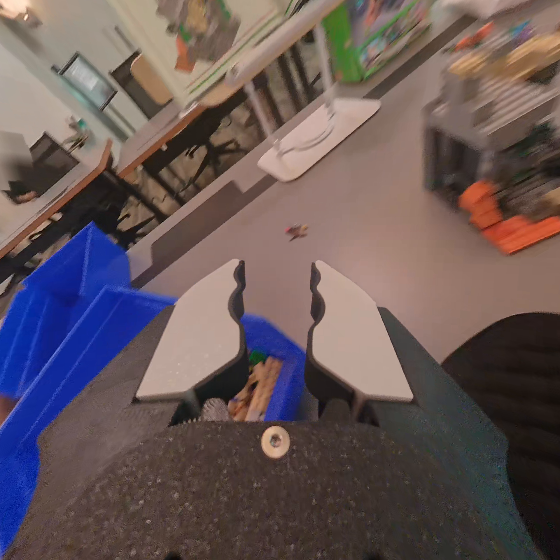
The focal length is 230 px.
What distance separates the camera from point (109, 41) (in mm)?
3540

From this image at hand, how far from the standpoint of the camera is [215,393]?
0.219ft

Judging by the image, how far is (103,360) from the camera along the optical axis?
32.5 cm

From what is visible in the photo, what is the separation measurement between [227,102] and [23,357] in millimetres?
1675

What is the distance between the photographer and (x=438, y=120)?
0.214m

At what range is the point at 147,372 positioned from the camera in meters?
0.066

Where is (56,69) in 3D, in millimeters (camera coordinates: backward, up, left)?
(-3266, 2925, 3111)

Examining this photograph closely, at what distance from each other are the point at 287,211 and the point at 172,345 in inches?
13.96

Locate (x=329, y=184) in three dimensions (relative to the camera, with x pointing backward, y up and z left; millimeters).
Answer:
(-384, 157, -80)

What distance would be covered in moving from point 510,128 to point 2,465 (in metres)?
0.557

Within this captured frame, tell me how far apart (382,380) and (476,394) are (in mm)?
152

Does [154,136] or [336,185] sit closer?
[336,185]

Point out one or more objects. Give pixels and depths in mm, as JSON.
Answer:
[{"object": "blue bin", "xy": [91, 318], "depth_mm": 313}]

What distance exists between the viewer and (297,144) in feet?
1.590

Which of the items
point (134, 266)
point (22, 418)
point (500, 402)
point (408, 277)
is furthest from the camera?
point (134, 266)

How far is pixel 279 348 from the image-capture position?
8.61 inches

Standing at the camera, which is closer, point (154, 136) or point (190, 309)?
point (190, 309)

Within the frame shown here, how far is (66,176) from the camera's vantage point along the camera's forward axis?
1.796 meters
